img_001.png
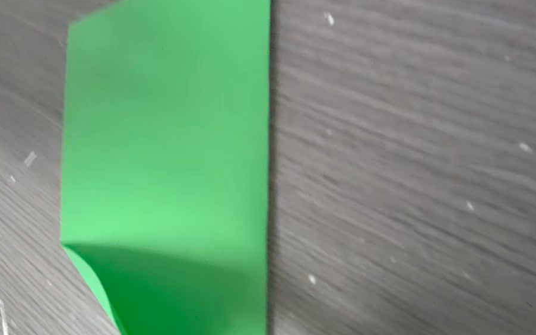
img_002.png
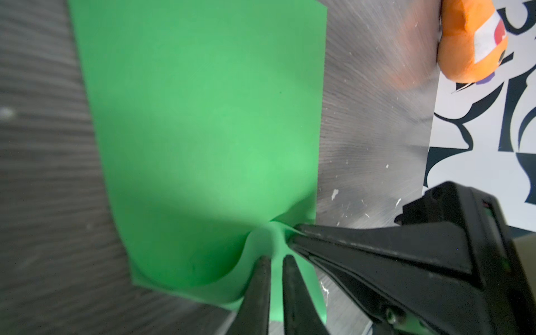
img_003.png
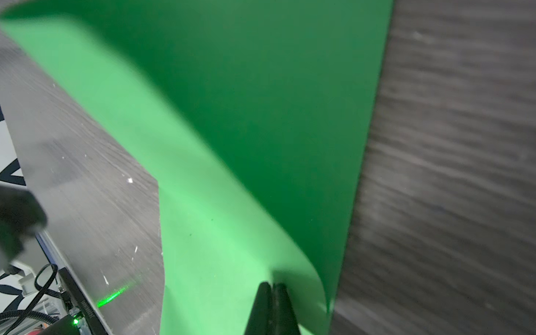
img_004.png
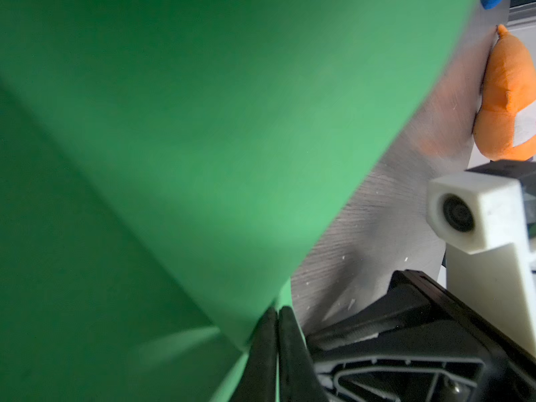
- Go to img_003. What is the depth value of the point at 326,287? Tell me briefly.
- It's about 3.1 inches away.
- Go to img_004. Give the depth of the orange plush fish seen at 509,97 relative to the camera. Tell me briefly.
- 13.7 inches, roughly.
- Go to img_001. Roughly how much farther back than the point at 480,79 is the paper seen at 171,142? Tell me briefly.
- My estimate is 1.2 inches.
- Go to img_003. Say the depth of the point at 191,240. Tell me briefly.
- It's roughly 4.9 inches from the lens.
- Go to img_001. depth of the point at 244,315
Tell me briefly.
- It's 5.7 inches away.
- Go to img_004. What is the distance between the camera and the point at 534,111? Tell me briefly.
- Close to 13.8 inches.
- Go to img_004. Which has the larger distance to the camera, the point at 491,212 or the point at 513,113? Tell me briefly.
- That's the point at 513,113.
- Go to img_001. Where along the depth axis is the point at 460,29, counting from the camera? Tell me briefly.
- Approximately 5.4 inches.
